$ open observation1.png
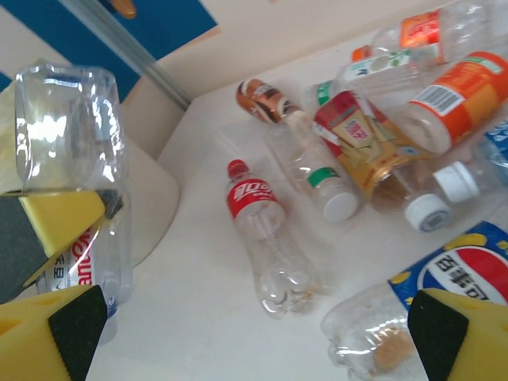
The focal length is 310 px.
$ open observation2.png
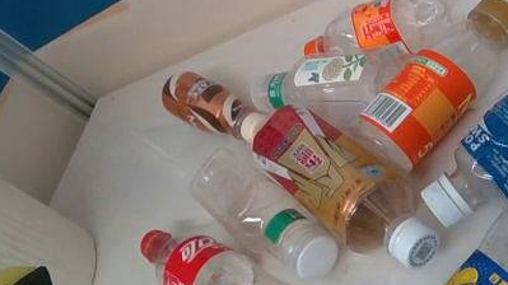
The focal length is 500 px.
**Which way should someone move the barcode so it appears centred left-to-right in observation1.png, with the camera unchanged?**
Left.

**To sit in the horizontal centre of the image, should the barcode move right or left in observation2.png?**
Left.

